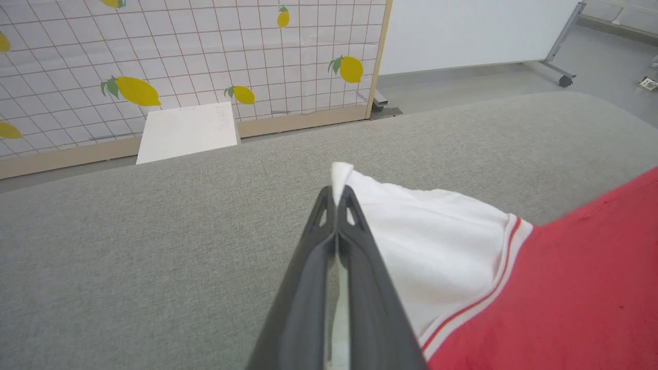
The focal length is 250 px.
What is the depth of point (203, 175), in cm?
24.9
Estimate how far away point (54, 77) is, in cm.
52.3
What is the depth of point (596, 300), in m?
0.17
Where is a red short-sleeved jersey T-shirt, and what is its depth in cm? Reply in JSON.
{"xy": [566, 288], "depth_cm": 17.4}
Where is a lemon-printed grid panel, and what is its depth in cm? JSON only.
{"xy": [179, 56], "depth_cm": 58.8}
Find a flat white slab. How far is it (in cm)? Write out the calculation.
Pixel: (187, 131)
Edge pixels: (142, 138), (234, 120)
Span in pixels = sqrt((234 - 142)^2 + (138 - 120)^2) = 94 px
Actual span: about 22.4 cm
Distance from the camera = focal length * actual span / span in pixels = 250 * 22.4 / 94 = 59.6 cm
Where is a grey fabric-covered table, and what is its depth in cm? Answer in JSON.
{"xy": [154, 247], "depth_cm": 19.1}
